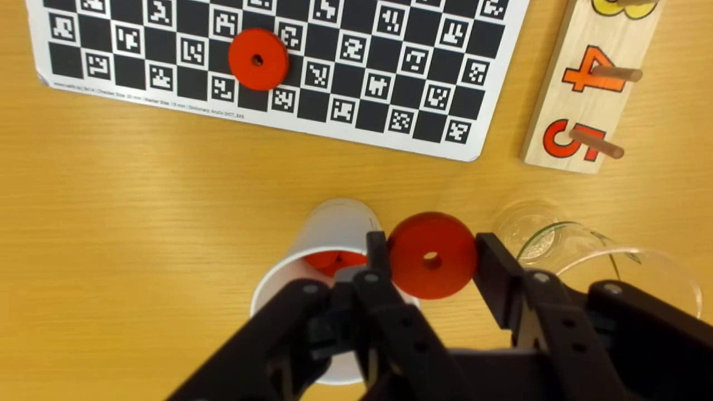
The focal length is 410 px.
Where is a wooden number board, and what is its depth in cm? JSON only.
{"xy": [585, 108], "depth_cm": 27.1}
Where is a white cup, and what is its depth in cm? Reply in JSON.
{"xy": [345, 226], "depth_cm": 23.7}
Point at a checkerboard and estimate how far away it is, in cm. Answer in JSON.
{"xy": [384, 106], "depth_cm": 27.3}
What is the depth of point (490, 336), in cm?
35.1
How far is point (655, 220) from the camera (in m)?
0.312
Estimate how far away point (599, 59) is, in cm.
25.9
